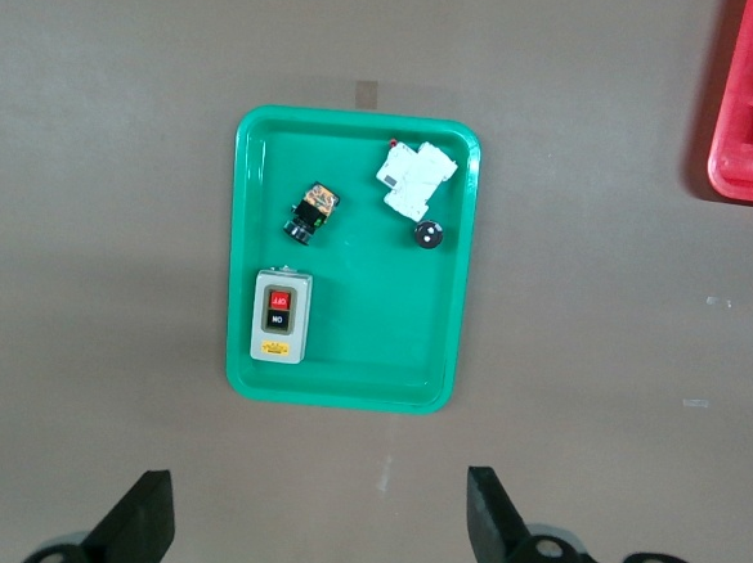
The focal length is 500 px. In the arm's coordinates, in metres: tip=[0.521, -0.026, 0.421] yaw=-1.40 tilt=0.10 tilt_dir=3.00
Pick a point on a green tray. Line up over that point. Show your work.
Green tray: pixel (389, 296)
Going straight down, the gripper lands at: (356, 275)
Offset right in the picture ≈ 0.038 m
Offset up in the picture ≈ -0.025 m
Picture right, in the arm's axes = (cos(yaw), sin(yaw)) = (cos(-1.40), sin(-1.40)) = (0.170, -0.985)
Picture up, in the arm's axes = (-sin(yaw), cos(yaw)) = (0.985, 0.170)
Move = offset right * picture right + offset up * picture up = 0.038 * (0.170, -0.985) + (-0.025) * (0.985, 0.170) = (-0.018, -0.042) m
Target = tip + move = (0.521, -0.026) + (-0.018, -0.042) = (0.503, -0.068) m
Distance to move = sqrt((-0.018)^2 + (-0.042)^2) = 0.046 m
Lined up before the move (within 0.02 m)? 0.046 >= 0.02, so no
